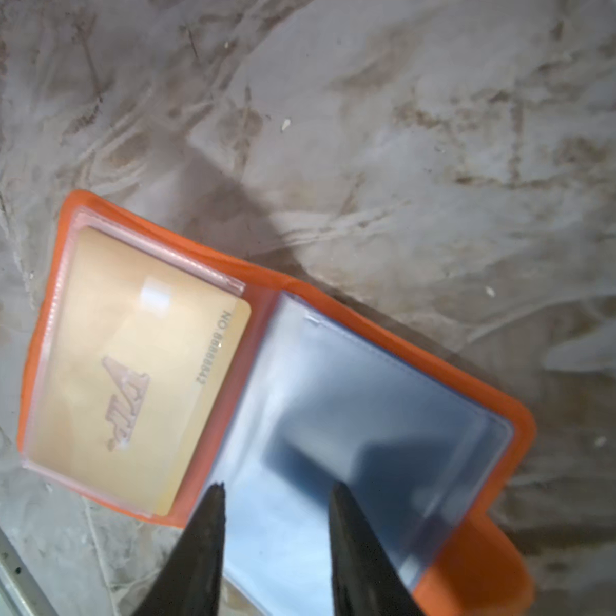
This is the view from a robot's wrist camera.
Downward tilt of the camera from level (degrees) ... 68
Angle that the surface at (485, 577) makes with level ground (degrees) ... 11
